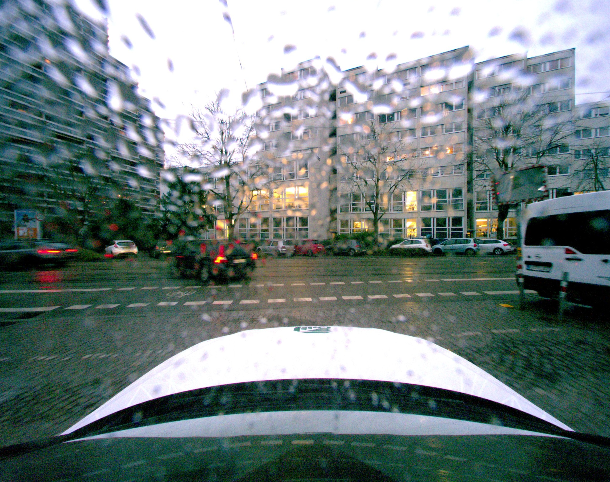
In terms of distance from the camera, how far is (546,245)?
5223mm

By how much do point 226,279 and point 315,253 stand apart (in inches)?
485

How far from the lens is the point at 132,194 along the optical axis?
58.1 meters

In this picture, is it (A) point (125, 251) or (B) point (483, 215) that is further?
(B) point (483, 215)

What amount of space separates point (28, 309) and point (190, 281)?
3865 millimetres

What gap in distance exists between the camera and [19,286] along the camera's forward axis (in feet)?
26.3

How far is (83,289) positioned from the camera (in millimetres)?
7580

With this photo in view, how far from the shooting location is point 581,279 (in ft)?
15.1

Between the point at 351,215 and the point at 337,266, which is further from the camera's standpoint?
the point at 351,215

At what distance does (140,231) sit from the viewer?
85.5ft

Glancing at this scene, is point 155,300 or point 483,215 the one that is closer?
point 155,300

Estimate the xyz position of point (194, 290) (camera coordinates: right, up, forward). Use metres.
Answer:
(-3.67, -1.59, 7.27)

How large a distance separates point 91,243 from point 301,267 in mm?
24787

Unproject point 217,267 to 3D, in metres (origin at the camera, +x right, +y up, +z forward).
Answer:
(-3.14, -0.92, 7.79)

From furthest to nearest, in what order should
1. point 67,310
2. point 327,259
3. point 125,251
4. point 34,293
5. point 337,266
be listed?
point 125,251 → point 327,259 → point 337,266 → point 34,293 → point 67,310

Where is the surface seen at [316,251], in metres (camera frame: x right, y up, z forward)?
(0.61, -0.99, 19.64)

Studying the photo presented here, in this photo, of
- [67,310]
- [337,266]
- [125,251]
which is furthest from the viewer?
[125,251]

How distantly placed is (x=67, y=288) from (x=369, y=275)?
1076 cm

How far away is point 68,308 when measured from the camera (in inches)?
224

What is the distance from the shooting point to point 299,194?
2850 cm

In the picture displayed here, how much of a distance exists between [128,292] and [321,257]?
13.7 m

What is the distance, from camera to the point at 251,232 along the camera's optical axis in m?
31.0

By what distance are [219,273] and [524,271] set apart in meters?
8.66
